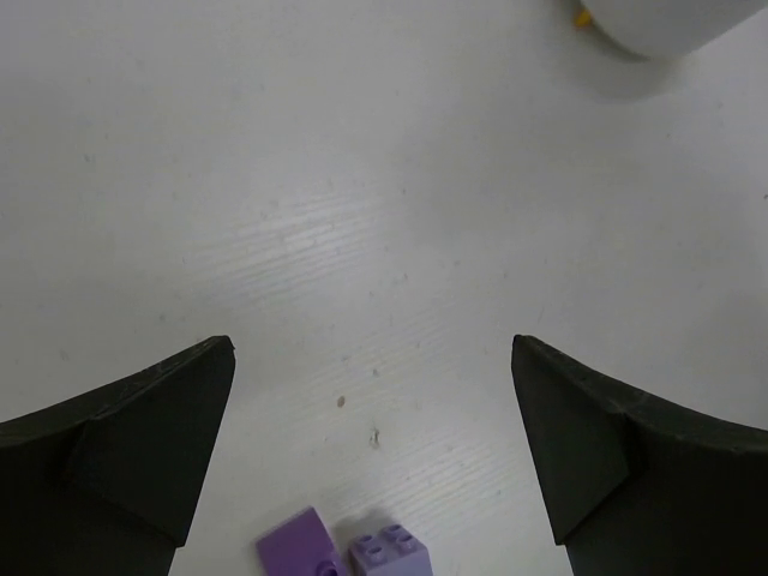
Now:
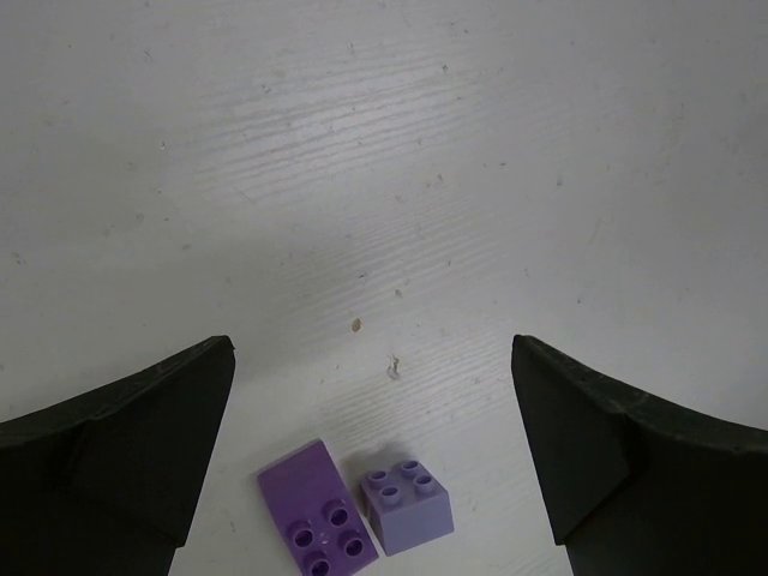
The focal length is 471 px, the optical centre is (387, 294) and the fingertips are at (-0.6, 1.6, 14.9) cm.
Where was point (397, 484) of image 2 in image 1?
[382, 544]
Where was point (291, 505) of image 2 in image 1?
[285, 566]
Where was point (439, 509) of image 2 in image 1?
[420, 565]
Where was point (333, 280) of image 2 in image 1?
[320, 363]
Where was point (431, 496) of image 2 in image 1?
[412, 552]
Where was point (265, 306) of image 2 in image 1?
[263, 387]
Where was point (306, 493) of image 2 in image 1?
[300, 555]
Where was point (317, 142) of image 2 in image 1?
[305, 252]
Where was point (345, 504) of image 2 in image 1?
[335, 565]
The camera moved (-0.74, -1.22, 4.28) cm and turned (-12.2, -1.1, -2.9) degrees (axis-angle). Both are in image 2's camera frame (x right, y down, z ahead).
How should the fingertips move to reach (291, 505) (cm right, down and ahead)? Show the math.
Match in image 1: (285, 566)
Lens distortion: small
With the camera's turn undone = (285, 566) rotated by (12.2, 1.1, 2.9) degrees = (293, 440)
Disparity in y = 440 - 505 = -65 px
Pixels from centre = 440 - 294 = 146 px
Depth = (focal length * move down - pixels from centre * move ahead) / disparity = (471 * (-1.22) - 146 * 4.28) / (-65) = (-574.62 - 624.88) / (-65) = -1199.5 / (-65) = 18.5 cm
Right of the camera = (x - centre x) * depth / focal length = (291 - 387) * 18.5 / 471 = -3.8 cm
Down from the camera = (y - centre y) * depth / focal length = (505 - 294) * 18.5 / 471 = 8.3 cm
From the fingertips = (right, down, depth) - fingertips = (-3.8, 8.3, 18.5) - (-0.6, 1.6, 14.9) = (-3.2, 6.7, 3.6) cm
Would closing now pinch that exact spot? no
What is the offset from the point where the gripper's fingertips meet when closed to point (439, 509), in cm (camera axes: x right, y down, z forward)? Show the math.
Match in image 1: (420, 565)
Lens distortion: small
With the camera's turn undone = (420, 565) rotated by (12.2, 1.1, 2.9) degrees = (416, 446)
Disparity in y = 446 - 509 = -63 px
Pixels from centre = 446 - 294 = 152 px
Depth = (focal length * move down - pixels from centre * move ahead) / disparity = (471 * (-1.22) - 152 * 4.28) / (-63) = (-574.62 - 650.56) / (-63) = -1225.18 / (-63) = 19.4 cm
Right of the camera = (x - centre x) * depth / focal length = (439 - 387) * 19.4 / 471 = 2.1 cm
Down from the camera = (y - centre y) * depth / focal length = (509 - 294) * 19.4 / 471 = 8.9 cm
From the fingertips = (right, down, depth) - fingertips = (2.1, 8.9, 19.4) - (-0.6, 1.6, 14.9) = (2.7, 7.3, 4.5) cm
Would closing now pinch that exact spot? no
